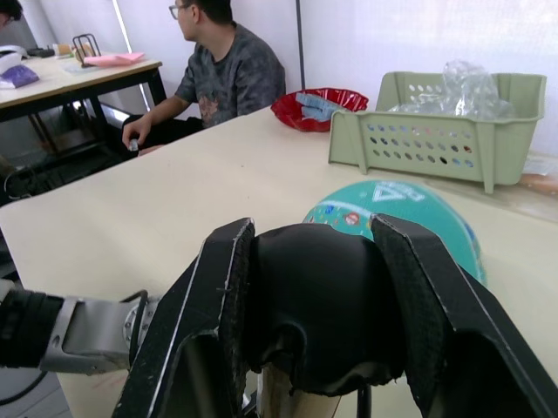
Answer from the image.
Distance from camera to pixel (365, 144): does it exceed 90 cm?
No
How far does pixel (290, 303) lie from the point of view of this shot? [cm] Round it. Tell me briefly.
Measured from the camera, pixel (290, 303) is 7 cm away.
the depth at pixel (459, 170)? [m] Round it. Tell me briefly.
In this image, the depth of pixel (459, 170) is roughly 0.53 m.
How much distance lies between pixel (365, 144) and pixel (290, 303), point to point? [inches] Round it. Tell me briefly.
A string stretched from pixel (365, 144) to pixel (290, 303) would measure 22 in.
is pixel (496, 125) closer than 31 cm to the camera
No
